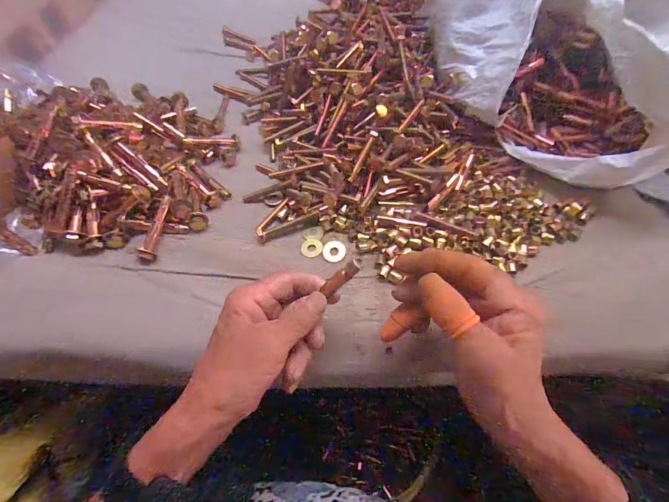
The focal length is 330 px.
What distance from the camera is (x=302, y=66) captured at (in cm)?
38.7

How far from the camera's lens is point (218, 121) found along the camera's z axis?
1.382 feet

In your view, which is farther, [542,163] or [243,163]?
[243,163]

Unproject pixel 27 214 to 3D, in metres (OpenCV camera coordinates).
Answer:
(-0.298, -0.035, 0.321)

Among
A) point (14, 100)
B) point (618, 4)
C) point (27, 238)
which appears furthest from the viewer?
point (14, 100)

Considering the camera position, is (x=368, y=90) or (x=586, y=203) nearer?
(x=586, y=203)

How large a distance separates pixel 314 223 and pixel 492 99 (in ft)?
0.731

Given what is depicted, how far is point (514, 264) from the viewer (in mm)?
296

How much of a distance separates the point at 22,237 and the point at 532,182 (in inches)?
20.04

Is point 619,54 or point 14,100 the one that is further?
point 14,100

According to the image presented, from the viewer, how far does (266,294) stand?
229mm

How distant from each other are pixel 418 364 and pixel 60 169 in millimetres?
359

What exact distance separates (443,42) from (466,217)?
8.41 inches

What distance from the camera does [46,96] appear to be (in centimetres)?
38.3

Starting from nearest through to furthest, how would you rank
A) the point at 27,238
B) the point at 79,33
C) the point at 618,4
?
the point at 618,4 < the point at 27,238 < the point at 79,33

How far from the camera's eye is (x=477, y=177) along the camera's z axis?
1.129ft

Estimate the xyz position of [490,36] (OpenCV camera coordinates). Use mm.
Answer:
(167, -230, 354)

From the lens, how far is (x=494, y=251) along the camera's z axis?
30.1cm

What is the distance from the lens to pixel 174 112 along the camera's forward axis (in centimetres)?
40.0

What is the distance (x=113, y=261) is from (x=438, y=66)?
40.8cm

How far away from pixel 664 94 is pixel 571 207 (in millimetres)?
108

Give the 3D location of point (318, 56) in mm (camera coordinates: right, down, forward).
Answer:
(-19, -223, 379)

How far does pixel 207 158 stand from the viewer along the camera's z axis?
37.5 cm
